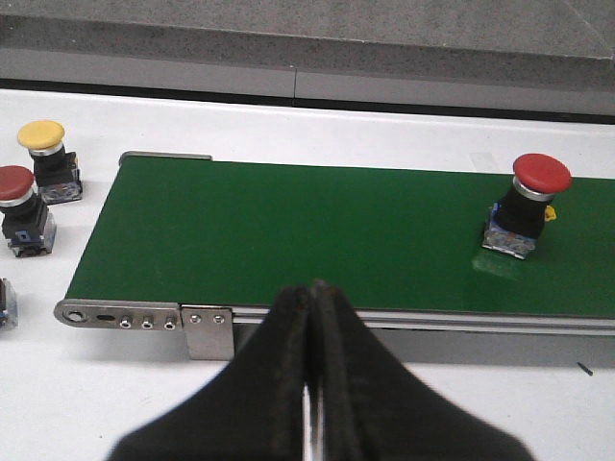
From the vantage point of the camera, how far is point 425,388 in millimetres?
70

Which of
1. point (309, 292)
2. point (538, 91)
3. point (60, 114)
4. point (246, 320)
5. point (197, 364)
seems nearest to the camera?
point (309, 292)

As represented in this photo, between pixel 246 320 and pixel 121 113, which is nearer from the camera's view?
pixel 246 320

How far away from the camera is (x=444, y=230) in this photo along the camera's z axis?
1.237 feet

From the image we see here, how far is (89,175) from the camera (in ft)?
1.608

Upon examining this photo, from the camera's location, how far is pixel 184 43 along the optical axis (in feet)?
1.790

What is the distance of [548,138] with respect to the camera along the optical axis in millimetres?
600

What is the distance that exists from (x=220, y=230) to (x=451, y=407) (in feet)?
1.010

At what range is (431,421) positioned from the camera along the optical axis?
61 millimetres

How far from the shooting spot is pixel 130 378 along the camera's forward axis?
1.134ft

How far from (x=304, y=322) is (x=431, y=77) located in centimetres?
54.0

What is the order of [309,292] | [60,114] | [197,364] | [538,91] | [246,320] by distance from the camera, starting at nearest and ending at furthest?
[309,292], [246,320], [197,364], [60,114], [538,91]

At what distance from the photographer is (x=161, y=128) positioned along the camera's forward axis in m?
0.556

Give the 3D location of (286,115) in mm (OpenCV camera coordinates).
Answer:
(-27, -118, 593)

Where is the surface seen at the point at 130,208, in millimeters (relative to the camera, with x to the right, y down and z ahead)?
(-139, 0, 370)

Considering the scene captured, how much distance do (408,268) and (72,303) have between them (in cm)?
23.0

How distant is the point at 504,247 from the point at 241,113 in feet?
1.174

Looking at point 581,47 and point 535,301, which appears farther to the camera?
point 581,47

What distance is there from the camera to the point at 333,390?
73mm

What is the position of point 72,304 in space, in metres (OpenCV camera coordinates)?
(-0.152, 0.062, 0.305)

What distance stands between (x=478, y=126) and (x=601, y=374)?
33.2cm

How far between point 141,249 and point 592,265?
0.336 meters

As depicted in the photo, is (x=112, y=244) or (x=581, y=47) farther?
(x=581, y=47)
